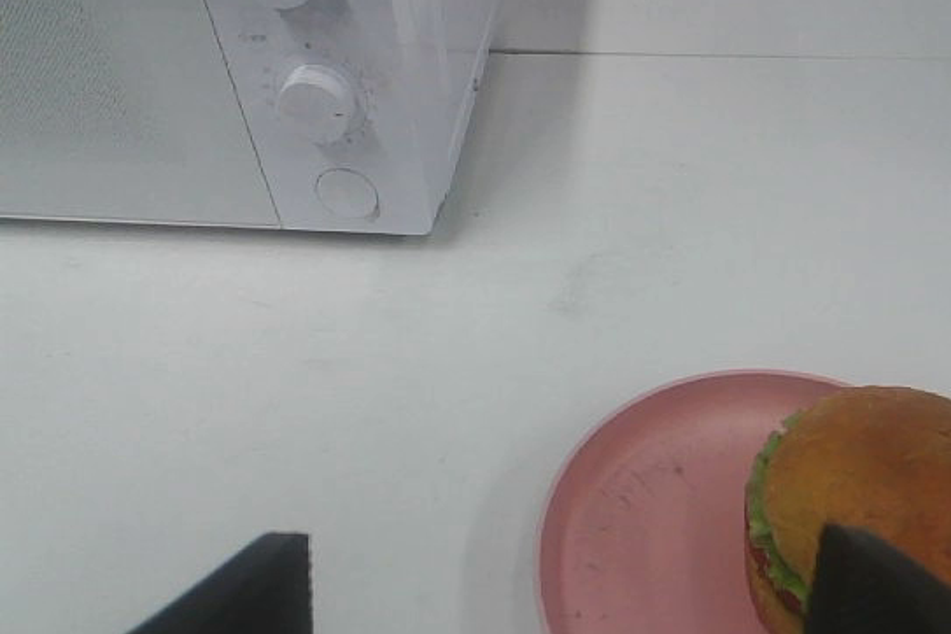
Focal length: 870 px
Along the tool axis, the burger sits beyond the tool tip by seventeen centimetres.
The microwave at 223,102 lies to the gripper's left.
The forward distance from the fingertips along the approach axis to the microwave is thirty-nine centimetres.
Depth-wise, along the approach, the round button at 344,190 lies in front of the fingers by forty-one centimetres.
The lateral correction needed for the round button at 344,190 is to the left.
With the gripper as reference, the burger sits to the right.
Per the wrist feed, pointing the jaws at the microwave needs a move up.
